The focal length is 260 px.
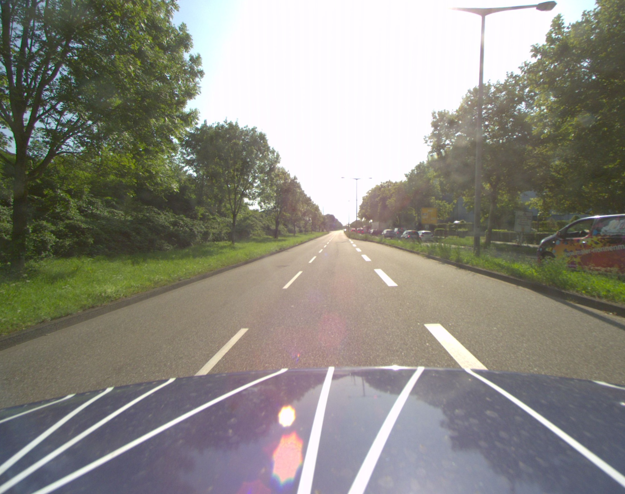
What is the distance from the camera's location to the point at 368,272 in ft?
33.5

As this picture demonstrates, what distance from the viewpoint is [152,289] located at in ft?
25.2

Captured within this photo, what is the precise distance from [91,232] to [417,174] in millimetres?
46201

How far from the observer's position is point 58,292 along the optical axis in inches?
269

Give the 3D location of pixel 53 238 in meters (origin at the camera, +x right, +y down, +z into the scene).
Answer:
(-10.30, -0.37, 11.44)

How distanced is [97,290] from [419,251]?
13.9 metres

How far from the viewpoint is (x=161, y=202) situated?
25.1 m

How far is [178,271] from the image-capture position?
10152 mm

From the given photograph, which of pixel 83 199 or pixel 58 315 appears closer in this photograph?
pixel 58 315

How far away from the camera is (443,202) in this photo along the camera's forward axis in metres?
45.1

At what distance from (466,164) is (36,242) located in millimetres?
26918

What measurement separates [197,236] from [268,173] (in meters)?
6.99

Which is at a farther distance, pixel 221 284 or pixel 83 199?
pixel 83 199

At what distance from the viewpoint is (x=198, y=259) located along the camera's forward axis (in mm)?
13790

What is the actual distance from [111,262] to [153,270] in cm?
323

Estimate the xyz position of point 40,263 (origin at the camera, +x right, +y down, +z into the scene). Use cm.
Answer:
(-958, 55, 1021)

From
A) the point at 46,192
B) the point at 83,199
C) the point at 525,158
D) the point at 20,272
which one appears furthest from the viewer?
the point at 525,158

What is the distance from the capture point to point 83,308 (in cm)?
575

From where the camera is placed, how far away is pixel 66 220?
13255 mm

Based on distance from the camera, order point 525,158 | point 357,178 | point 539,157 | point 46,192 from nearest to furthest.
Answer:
point 46,192
point 539,157
point 525,158
point 357,178

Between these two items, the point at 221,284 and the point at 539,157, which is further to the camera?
the point at 539,157

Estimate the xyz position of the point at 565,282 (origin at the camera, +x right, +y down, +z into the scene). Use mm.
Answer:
(5761, 803, 5622)

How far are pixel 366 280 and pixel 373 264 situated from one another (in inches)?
155
